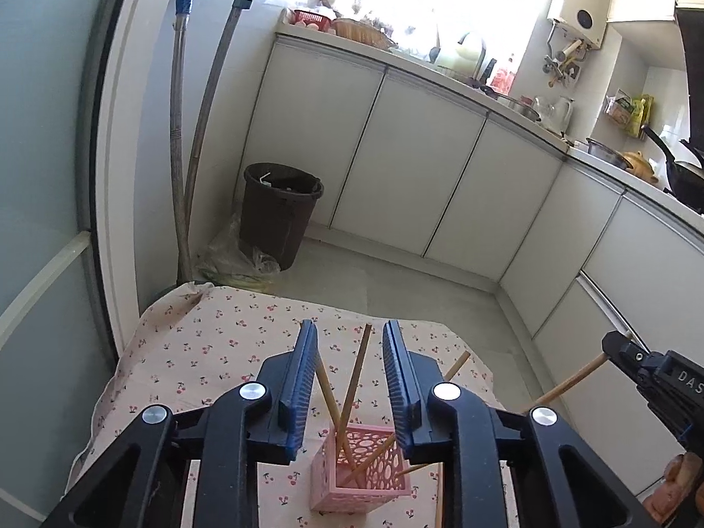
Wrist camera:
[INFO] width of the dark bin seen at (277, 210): 0.211 metres
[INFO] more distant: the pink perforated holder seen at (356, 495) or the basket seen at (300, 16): the basket
